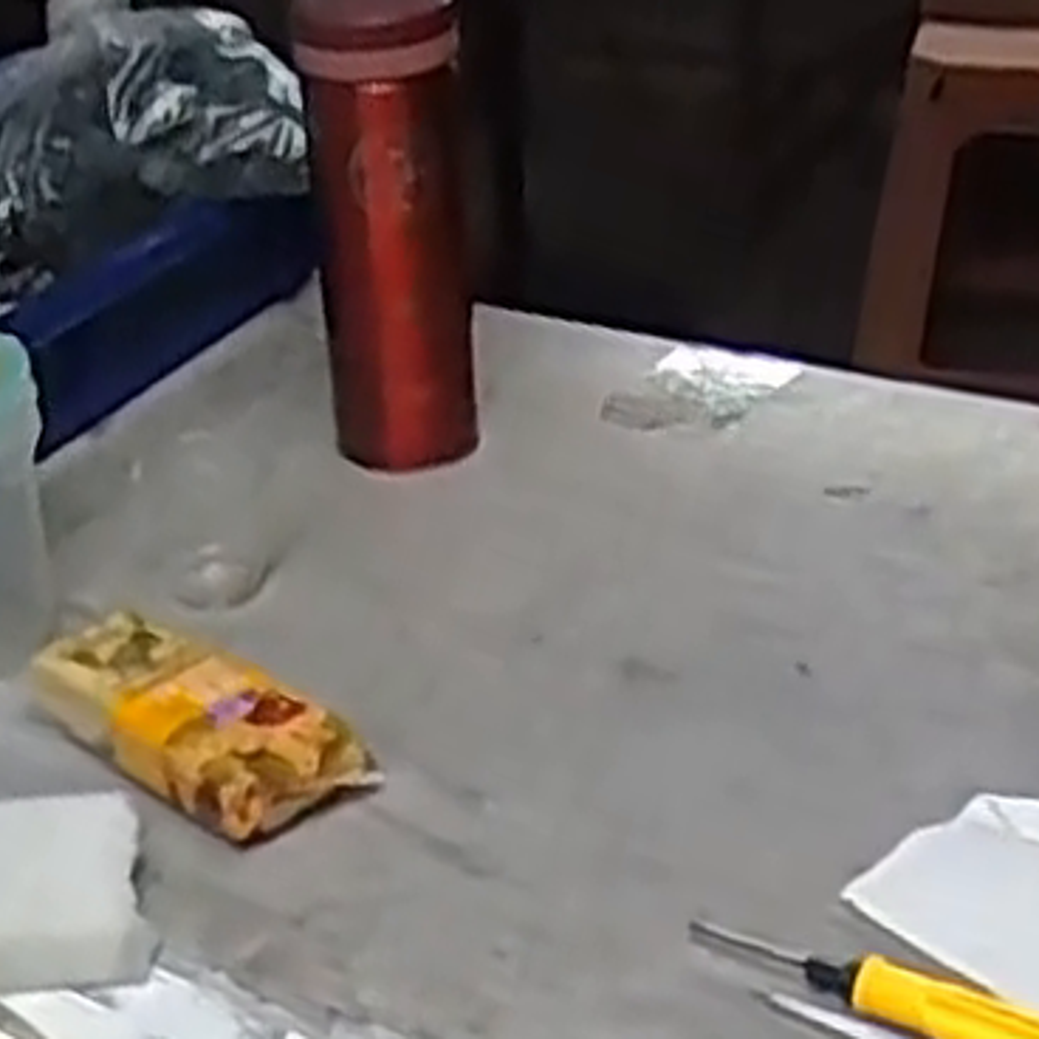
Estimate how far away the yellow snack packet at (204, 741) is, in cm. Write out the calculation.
Opposite edges: (50, 642), (325, 801)
True size ≈ 10.2 cm
Size in pixels = sqrt((325 - 50)^2 + (801 - 642)^2) = 318 px
Focal length ≈ 1880 px
Distance = focal length * true size / size in pixels = 1880 * 10.2 / 318 = 60.3 cm
